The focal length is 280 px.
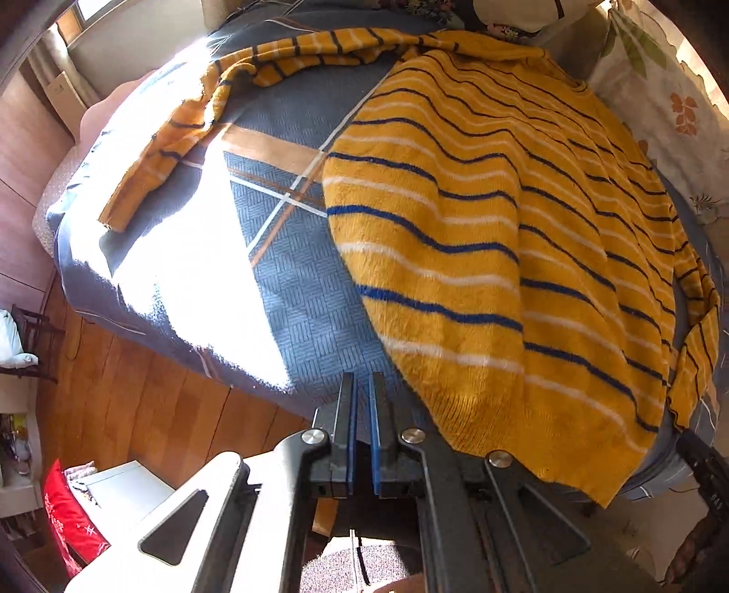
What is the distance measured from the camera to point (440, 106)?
0.572 feet

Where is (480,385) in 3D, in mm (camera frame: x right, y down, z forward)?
(54, 37, 114)

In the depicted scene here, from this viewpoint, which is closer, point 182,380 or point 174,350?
point 174,350

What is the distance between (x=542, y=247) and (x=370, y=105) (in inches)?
6.34

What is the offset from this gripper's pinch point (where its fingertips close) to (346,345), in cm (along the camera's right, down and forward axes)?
(-0.7, -1.4, 1.1)

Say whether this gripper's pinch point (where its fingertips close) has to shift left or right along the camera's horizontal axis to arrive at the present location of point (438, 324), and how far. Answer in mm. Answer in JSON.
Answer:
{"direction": "right", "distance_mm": 36}

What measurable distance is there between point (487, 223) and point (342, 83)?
0.185m

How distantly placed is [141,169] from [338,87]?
0.584 ft

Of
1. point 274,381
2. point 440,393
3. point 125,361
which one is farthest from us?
point 125,361

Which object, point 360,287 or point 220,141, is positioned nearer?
point 360,287

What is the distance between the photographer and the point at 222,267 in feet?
0.500

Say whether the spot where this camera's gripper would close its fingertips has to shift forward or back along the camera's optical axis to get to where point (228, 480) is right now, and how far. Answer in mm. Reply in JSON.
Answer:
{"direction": "back", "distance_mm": 76}

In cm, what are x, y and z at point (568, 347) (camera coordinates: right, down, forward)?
(12.2, 2.6, 13.0)

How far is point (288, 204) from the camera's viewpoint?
0.164 metres

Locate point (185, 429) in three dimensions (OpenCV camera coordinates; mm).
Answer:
(-623, 443, 783)

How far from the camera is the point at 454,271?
0.138 meters

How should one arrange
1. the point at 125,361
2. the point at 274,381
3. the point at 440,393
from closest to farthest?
the point at 440,393 < the point at 274,381 < the point at 125,361

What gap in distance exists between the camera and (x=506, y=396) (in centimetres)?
11.5

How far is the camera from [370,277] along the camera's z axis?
0.423ft

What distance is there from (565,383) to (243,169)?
250mm

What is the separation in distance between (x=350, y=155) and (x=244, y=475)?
0.557 feet

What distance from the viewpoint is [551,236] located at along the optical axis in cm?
15.6

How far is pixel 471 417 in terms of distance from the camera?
0.113m

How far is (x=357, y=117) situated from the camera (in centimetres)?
17.5

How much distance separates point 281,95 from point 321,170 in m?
0.105

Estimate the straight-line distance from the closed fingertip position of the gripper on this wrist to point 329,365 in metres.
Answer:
0.018

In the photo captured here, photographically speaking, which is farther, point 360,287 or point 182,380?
point 182,380
